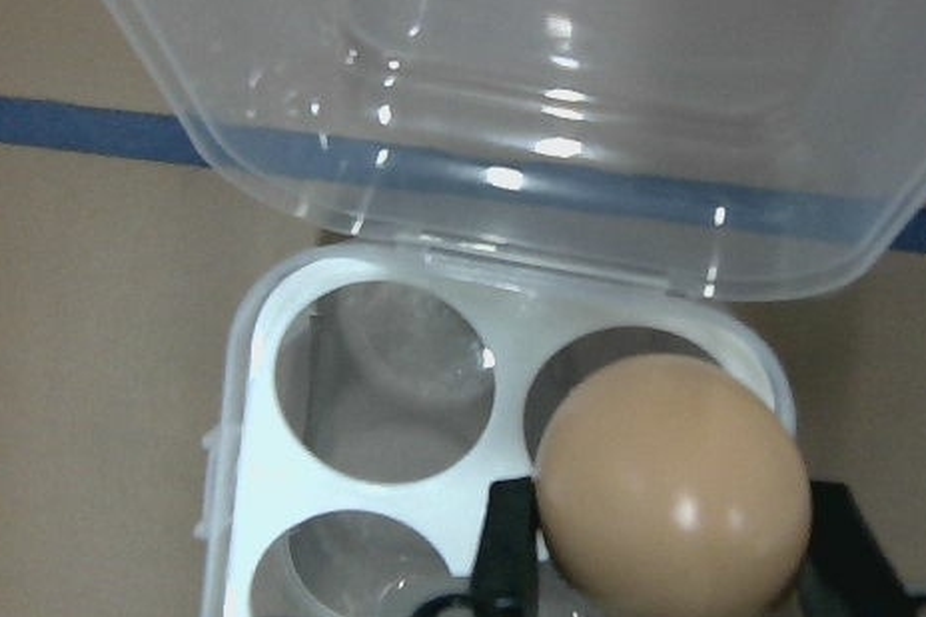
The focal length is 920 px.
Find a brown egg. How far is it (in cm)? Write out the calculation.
Location: (673, 478)
Opposite edges: (570, 396), (775, 601)
Size in pixels = sqrt((775 - 570)^2 + (601 - 396)^2) = 290 px
Real size ≈ 4.7 cm
Distance from the camera = focal length * real size / size in pixels = 920 * 4.7 / 290 = 14.9 cm
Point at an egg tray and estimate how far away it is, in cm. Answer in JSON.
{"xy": [398, 378], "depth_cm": 19.8}
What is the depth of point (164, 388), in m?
0.205
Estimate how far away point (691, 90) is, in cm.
18.7
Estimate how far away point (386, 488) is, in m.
0.184
